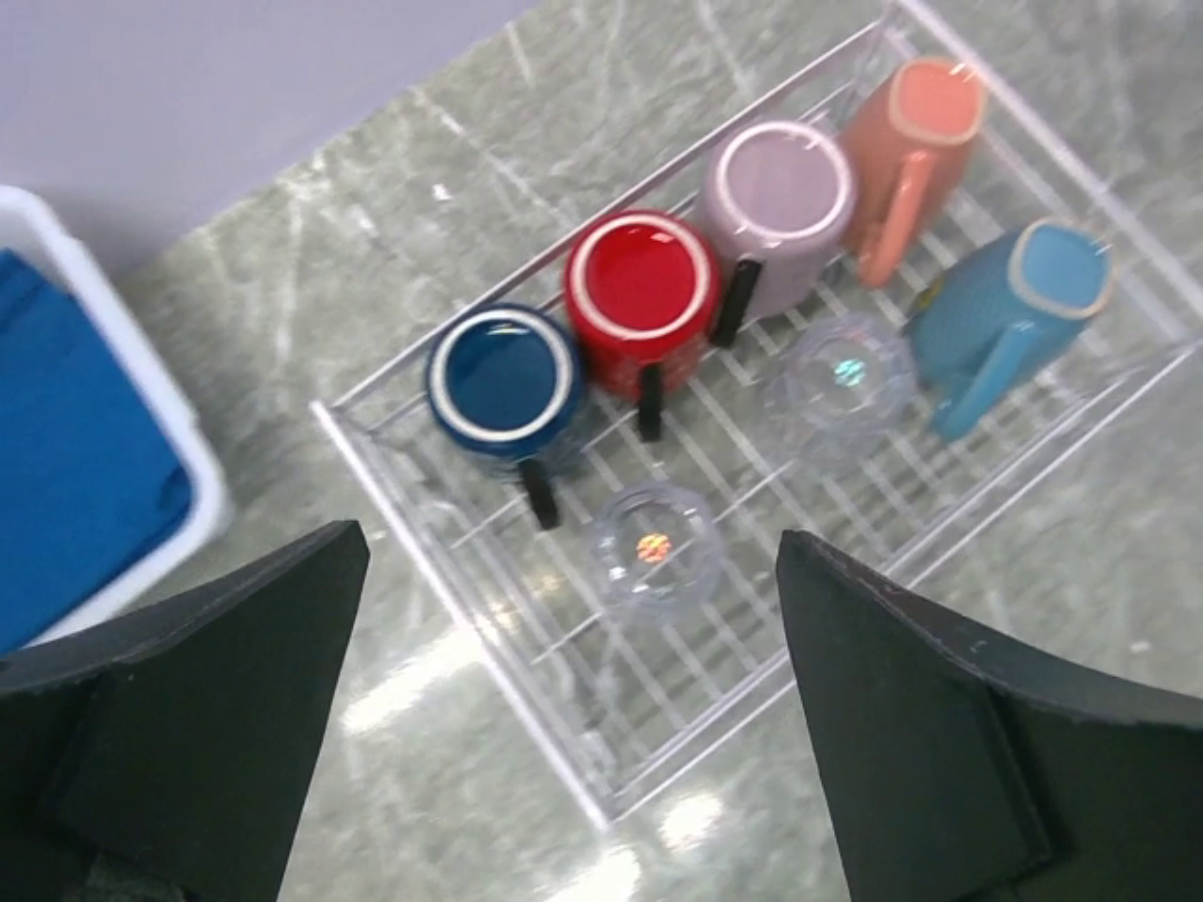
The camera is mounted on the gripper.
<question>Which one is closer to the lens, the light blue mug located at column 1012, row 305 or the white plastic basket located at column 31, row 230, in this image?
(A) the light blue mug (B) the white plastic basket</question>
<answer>A</answer>
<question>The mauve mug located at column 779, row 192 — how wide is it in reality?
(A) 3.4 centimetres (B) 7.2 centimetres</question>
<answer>B</answer>
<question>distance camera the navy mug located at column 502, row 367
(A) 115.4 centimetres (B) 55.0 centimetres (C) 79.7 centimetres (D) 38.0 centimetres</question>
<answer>D</answer>
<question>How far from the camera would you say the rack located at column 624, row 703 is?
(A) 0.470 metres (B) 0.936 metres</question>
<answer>A</answer>
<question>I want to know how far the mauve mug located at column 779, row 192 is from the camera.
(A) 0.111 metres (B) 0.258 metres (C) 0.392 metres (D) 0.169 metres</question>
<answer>C</answer>
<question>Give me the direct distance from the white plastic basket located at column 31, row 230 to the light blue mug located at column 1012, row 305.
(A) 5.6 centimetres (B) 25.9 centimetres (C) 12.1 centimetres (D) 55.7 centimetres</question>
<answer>D</answer>
